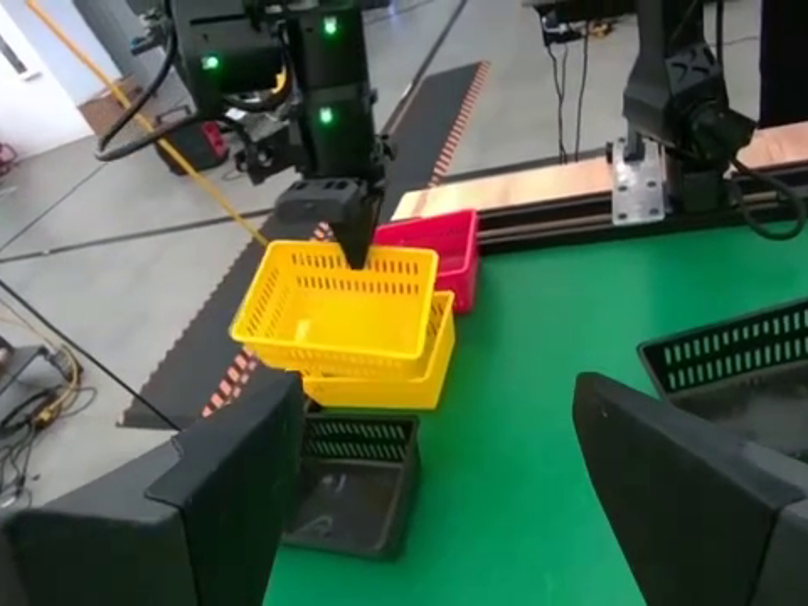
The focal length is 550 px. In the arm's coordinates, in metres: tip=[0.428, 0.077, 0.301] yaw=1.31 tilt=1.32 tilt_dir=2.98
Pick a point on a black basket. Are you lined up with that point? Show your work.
Black basket: at (797, 376)
Spot straight below the gripper: below the image
Gap right in the image ≈ 0.206 m
Gap up in the image ≈ 0.220 m
Image right, in the arm's axes = (cos(yaw), sin(yaw)) = (cos(1.31), sin(1.31)) = (0.258, 0.966)
Image up, in the arm's axes = (-sin(yaw), cos(yaw)) = (-0.966, 0.258)
Move = gap right × image right + gap up × image up = 0.206 × (0.258, 0.966) + 0.220 × (-0.966, 0.258) = (-0.159, 0.256) m
New position = tip + move = (0.428, 0.077) + (-0.159, 0.256) = (0.269, 0.333) m
Length of the move = √((-0.159)² + 0.256²) = 0.301 m
Lined up (within 0.02 m)? 0.301 ≥ 0.02, so no
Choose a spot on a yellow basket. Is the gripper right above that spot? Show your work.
Yellow basket: at (334, 318)
Spot straight below the gripper: below the image
Gap right in the image ≈ -0.134 m
Gap up in the image ≈ 0.333 m
Image right, in the arm's axes = (cos(yaw), sin(yaw)) = (cos(1.31), sin(1.31)) = (0.258, 0.966)
Image up, in the arm's axes = (-sin(yaw), cos(yaw)) = (-0.966, 0.258)
Move = gap right × image right + gap up × image up = -0.134 × (0.258, 0.966) + 0.333 × (-0.966, 0.258) = (-0.356, -0.044) m
New position = tip + move = (0.428, 0.077) + (-0.356, -0.044) = (0.072, 0.033) m
Length of the move = √((-0.356)² + (-0.044)²) = 0.359 m
Lined up (within 0.02 m)? 0.359 ≥ 0.02, so no
